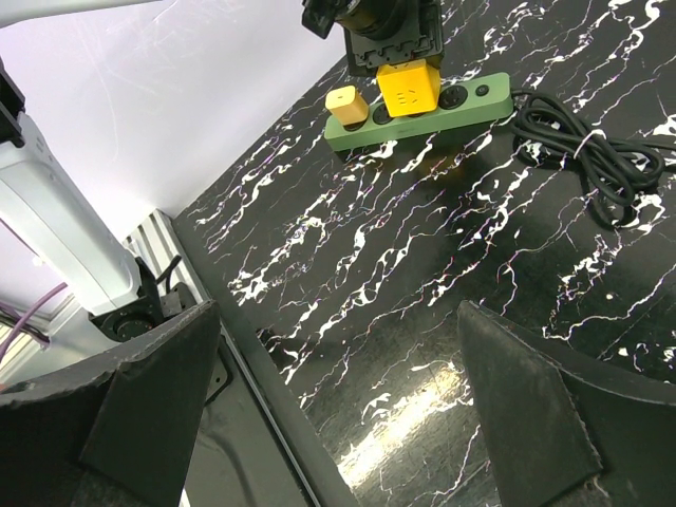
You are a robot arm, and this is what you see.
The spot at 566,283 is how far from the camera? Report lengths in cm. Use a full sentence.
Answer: From the viewpoint of this photo, the spot at 566,283 is 37.8cm away.
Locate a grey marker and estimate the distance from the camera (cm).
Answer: This photo doesn't show any grey marker.
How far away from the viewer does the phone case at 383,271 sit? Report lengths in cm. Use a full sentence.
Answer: I'd need a view that shows the phone case, and this one doesn't.
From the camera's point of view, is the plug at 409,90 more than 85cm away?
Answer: No
